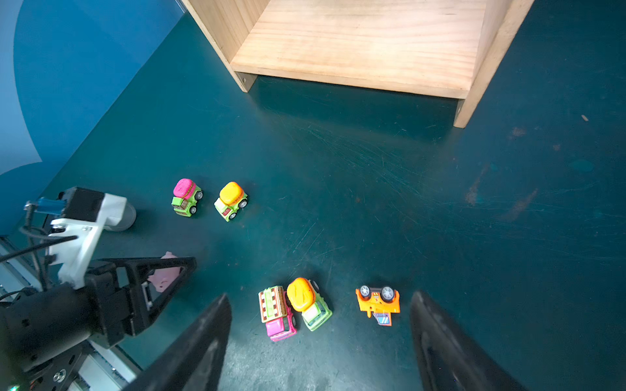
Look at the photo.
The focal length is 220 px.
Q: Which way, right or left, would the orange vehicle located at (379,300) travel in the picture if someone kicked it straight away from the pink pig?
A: right
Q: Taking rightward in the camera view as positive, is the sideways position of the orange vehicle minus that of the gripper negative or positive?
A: positive
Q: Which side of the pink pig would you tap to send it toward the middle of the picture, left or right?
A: left
